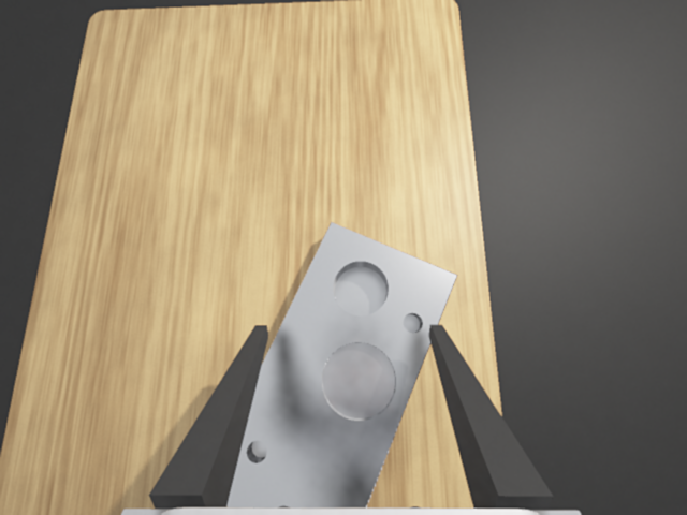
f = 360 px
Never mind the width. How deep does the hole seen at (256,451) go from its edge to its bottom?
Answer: 10 mm
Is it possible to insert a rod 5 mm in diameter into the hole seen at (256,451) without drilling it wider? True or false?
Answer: true
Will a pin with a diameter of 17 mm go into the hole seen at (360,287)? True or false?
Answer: true
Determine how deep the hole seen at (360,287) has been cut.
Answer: 16 mm
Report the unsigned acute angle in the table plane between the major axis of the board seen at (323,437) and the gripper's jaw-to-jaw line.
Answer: 65 deg
